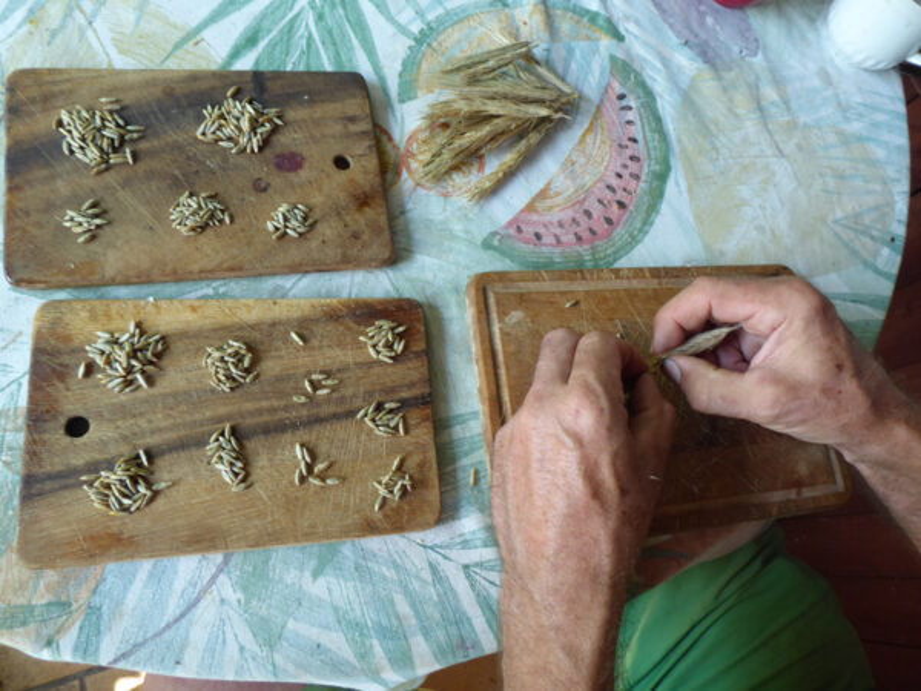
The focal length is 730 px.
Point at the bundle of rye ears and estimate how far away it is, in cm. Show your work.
Pixel: (491, 112)
Opposite edges: (419, 174), (545, 68)
Size in the image = √((545 − 419)² + (174 − 68)²) = 165 px
Physical size ≈ 11.0 cm
Distance = focal length × physical size ÷ size in the image = 730 × 11.0 ÷ 165 = 48.7 cm
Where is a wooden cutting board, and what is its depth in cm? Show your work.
Pixel: (204, 410)
Opposite edges: (23, 456), (429, 407)
Size in the image = √((429 − 23)² + (456 − 407)²) = 409 px
Physical size ≈ 22.8 cm
Distance = focal length × physical size ÷ size in the image = 730 × 22.8 ÷ 409 = 40.7 cm
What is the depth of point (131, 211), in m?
0.427
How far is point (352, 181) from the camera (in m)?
0.460
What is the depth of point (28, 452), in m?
0.391
